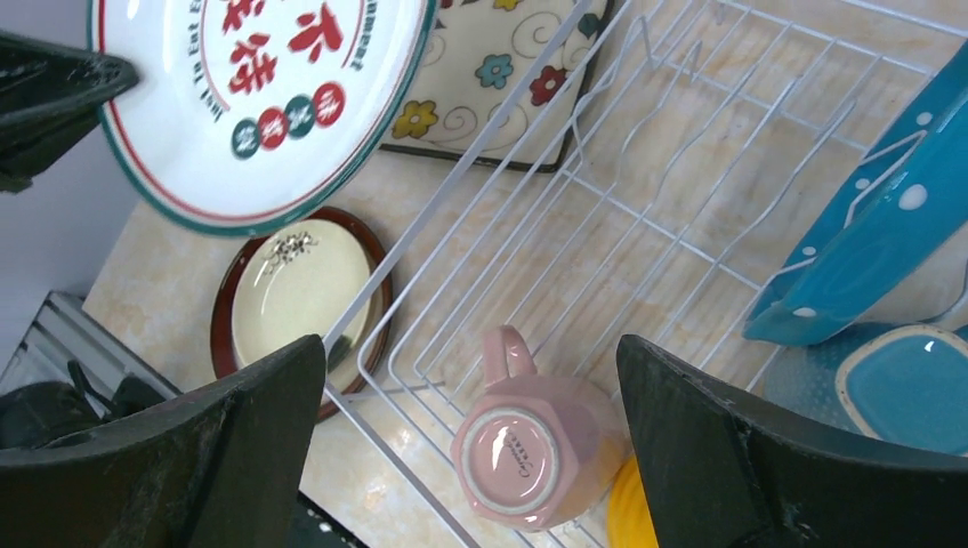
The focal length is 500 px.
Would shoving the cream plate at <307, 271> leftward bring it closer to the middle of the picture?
No

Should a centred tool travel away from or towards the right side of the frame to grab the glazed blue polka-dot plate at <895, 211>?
Towards

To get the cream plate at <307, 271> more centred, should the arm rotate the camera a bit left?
Yes

